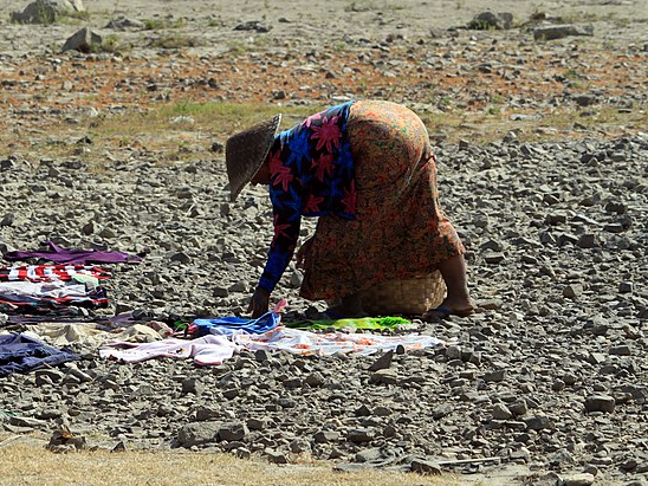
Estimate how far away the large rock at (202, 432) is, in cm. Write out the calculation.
Edge pixels: (176, 437), (220, 428)
True span ~ 19.1 cm
Span in pixels = sqrt((220 - 176)**2 + (437 - 428)**2) = 45 px
Focal length ~ 2920 px
Distance from the camera = focal length * true span / span in pixels = 2920 * 19.1 / 45 = 1239.4 cm
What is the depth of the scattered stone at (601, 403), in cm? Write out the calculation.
Edge pixels: (584, 403), (615, 403)
True span ~ 13.8 cm
Span in pixels = 615 - 584 = 31 px
Distance from the camera = focal length * true span / span in pixels = 2920 * 13.8 / 31 = 1299.9 cm
